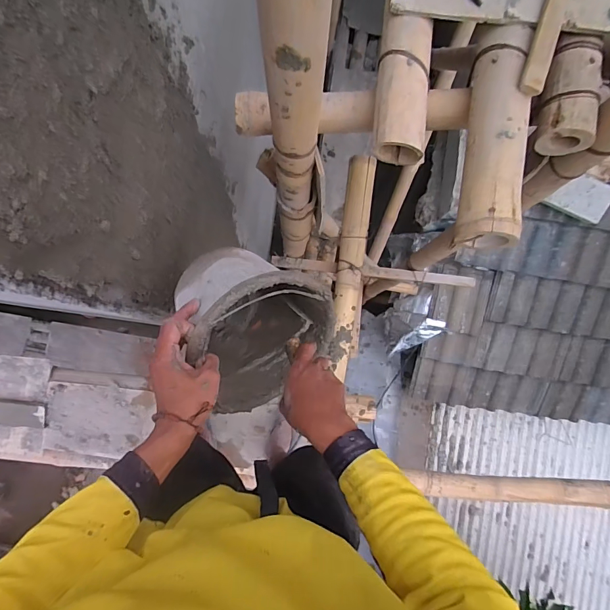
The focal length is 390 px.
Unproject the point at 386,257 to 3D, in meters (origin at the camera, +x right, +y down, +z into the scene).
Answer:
(0.571, -0.332, 2.694)

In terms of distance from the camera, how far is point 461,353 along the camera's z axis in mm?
2299

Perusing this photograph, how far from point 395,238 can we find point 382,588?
2413mm

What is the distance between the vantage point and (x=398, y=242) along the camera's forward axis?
2.545 m

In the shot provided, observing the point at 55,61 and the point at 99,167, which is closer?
the point at 55,61

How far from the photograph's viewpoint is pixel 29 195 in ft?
0.994

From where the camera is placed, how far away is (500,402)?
2.471m

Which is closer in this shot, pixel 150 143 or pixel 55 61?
pixel 55 61

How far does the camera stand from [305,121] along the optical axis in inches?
18.64

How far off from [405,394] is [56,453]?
193.3 centimetres

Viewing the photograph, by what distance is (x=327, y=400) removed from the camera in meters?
0.462

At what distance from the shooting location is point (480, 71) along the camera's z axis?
0.551 meters

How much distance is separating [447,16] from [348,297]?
0.931 meters

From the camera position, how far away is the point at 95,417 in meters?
1.282

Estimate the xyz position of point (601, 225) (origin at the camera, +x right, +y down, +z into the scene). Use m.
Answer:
(1.592, -0.429, 2.077)

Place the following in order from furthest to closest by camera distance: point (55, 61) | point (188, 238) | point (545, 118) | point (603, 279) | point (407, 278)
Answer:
point (603, 279), point (407, 278), point (188, 238), point (545, 118), point (55, 61)

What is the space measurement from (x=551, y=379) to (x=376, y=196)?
147.9cm

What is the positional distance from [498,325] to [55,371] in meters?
2.207

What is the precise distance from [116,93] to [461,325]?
88.96 inches

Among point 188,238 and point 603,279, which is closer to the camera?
point 188,238

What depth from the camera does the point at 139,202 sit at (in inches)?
19.53

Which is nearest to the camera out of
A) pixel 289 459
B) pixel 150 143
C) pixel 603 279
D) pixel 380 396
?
pixel 150 143

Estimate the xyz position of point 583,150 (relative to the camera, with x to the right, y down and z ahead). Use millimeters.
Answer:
(417, -231, 579)
